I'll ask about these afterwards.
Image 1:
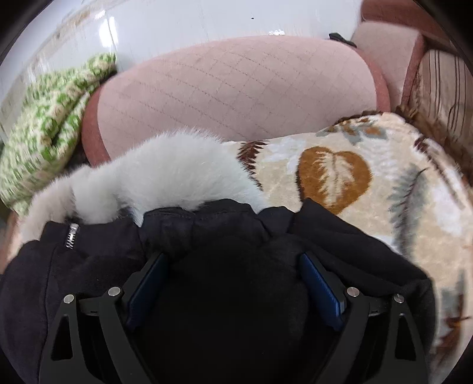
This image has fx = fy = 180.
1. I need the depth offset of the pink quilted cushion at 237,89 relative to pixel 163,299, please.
18.1 centimeters behind.
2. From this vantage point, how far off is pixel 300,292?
Close to 9.3 centimeters.
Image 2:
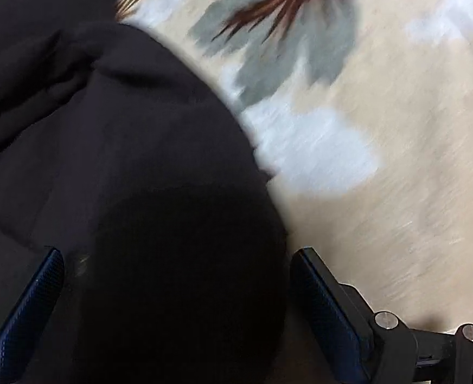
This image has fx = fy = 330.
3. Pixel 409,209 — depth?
11.9 centimeters.
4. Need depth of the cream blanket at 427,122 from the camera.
About 12.6 centimeters from the camera.
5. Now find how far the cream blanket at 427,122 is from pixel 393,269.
Straight line: 6.3 centimeters.
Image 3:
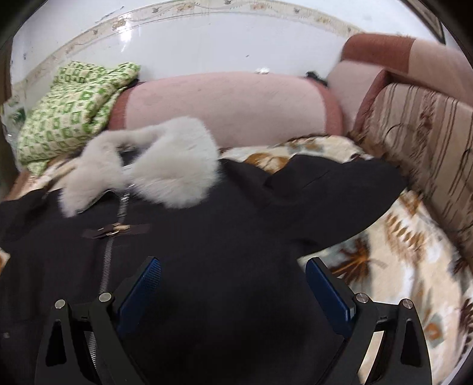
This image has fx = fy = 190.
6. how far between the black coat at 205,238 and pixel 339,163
Around 27.8 centimeters.
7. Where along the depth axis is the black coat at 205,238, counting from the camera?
Estimated at 22.3 centimeters.
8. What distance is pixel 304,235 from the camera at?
The camera is 21.1 centimeters from pixel 304,235.
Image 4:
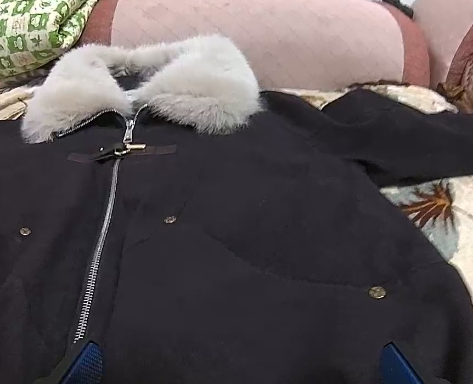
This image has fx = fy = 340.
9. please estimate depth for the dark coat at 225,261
Roughly 21.2 centimeters.
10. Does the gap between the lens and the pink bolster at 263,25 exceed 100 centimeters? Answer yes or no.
no
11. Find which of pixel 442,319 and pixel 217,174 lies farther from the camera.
Farther: pixel 217,174
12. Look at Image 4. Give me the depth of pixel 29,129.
Pixel 29,129 sits about 38.4 centimeters away.
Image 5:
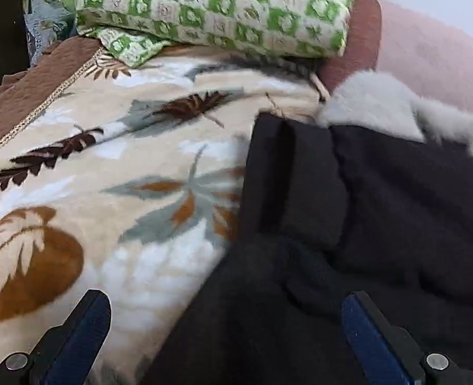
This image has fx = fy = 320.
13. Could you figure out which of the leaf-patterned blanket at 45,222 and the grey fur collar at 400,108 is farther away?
The grey fur collar sits farther back.
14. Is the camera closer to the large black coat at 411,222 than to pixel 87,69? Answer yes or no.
yes
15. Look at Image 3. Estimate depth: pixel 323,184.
Estimated at 24.5 centimeters.
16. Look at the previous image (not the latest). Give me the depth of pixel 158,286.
Around 19.0 centimeters.
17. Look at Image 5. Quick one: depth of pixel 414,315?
Its depth is about 18.5 centimeters.
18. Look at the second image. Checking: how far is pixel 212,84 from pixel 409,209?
Around 12.9 centimeters.
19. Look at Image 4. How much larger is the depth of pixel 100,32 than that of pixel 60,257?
Something like 38.7 centimeters.
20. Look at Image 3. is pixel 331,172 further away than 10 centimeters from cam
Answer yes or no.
yes
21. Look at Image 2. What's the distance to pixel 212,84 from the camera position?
It's 18.9 centimeters away.
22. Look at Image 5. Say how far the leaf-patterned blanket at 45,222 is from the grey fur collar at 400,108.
approx 40.4 centimeters
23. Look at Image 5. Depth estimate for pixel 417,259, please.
That's 18.8 centimeters.
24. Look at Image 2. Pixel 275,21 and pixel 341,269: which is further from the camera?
Pixel 275,21 is farther.
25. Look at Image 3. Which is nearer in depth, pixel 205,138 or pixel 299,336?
Pretty sure it's pixel 299,336.
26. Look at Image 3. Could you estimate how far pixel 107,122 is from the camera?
It's about 44.9 centimeters away.
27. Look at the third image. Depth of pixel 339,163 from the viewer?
Depth: 31.4 centimeters.
